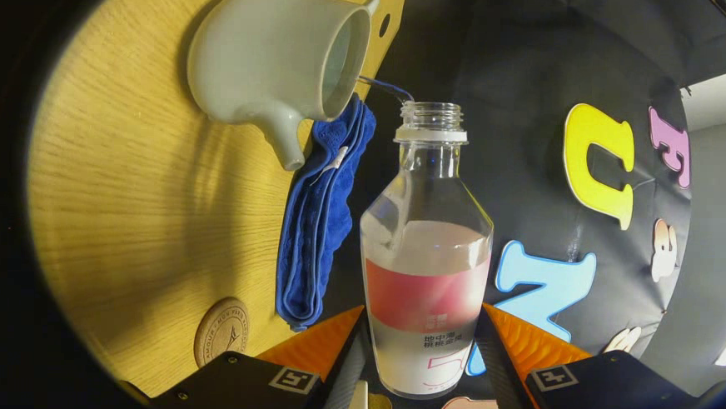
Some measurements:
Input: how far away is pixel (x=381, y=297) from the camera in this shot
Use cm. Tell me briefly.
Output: Along the camera's viewing axis, pixel (x=381, y=297) is 10.8 cm out.
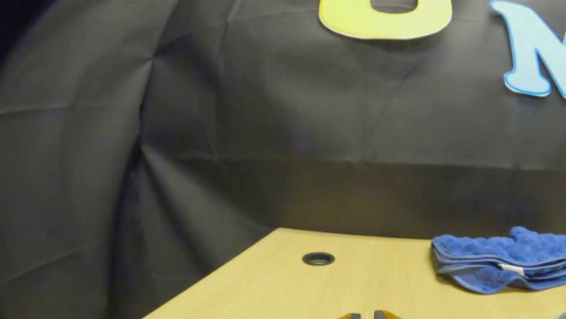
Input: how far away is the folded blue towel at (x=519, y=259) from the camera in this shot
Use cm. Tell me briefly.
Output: Along the camera's viewing axis, the folded blue towel at (x=519, y=259) is 26.7 cm out.
